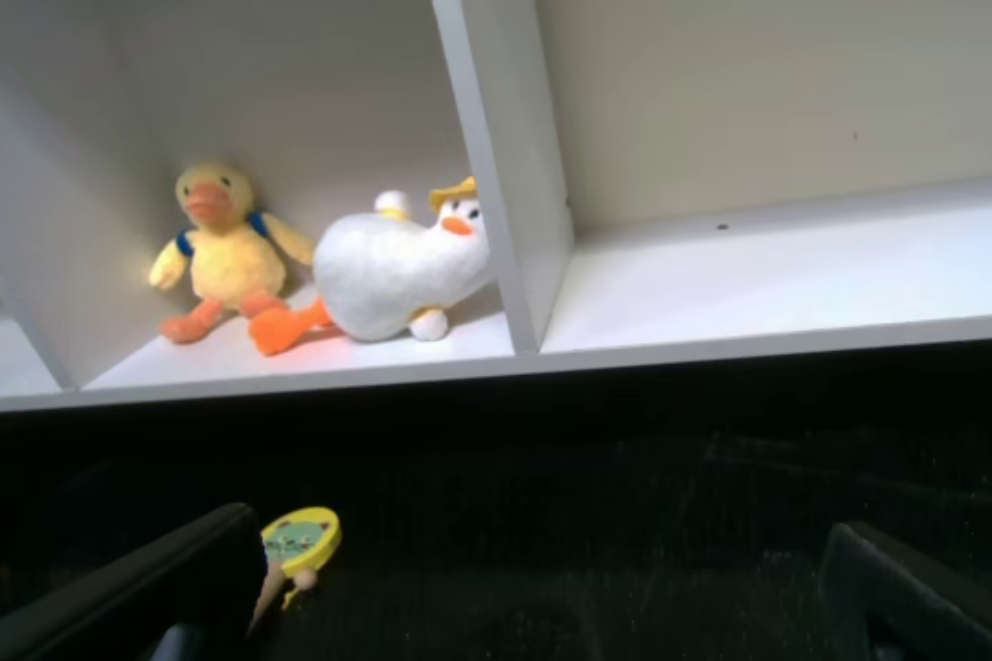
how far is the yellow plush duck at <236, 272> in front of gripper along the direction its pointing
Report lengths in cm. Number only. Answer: 33.1
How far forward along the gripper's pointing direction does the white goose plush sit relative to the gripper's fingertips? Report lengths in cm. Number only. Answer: 24.3
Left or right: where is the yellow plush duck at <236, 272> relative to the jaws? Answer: left
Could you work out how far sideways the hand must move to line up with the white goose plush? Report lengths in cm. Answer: left 9.0
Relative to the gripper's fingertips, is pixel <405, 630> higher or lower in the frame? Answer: lower
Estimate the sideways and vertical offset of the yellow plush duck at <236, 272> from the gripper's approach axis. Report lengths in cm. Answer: left 23.7; down 9.3
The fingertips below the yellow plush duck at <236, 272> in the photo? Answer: yes
